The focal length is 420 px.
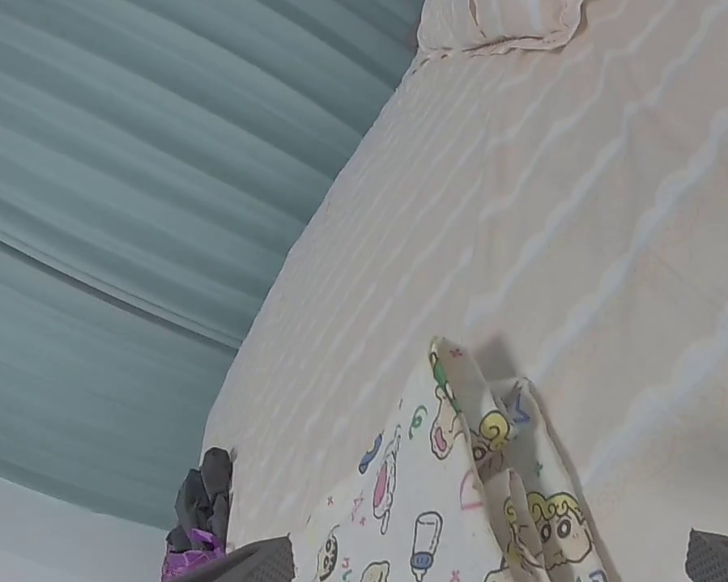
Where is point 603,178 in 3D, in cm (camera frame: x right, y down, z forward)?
(15.1, -7.8, 24.0)

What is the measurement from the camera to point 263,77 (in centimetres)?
144.6

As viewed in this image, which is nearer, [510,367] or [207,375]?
[510,367]

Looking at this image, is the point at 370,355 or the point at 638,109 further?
the point at 370,355

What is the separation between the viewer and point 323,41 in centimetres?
141.8

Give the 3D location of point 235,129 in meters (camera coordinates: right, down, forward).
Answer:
(-0.481, -0.579, 1.516)

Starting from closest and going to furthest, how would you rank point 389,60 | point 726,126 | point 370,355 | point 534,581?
1. point 534,581
2. point 726,126
3. point 370,355
4. point 389,60

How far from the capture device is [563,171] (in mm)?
284

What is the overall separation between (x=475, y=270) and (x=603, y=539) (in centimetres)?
22.9

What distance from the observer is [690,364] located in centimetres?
14.0

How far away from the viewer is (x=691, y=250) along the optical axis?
6.36 inches

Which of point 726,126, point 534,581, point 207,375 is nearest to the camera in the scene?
point 534,581

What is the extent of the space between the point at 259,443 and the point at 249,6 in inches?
54.91

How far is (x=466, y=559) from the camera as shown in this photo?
162 millimetres

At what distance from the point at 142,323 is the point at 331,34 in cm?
137.6

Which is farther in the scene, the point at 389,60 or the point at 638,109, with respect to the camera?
the point at 389,60

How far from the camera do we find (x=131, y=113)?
144.4cm

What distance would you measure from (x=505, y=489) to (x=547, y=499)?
22 mm

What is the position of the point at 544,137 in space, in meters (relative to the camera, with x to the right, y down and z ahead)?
(0.148, -0.136, 0.329)

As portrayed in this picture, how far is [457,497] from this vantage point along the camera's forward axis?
18.5cm

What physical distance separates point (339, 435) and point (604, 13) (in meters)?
0.52

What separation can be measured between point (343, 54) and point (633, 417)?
1590 mm

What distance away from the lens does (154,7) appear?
1.29m
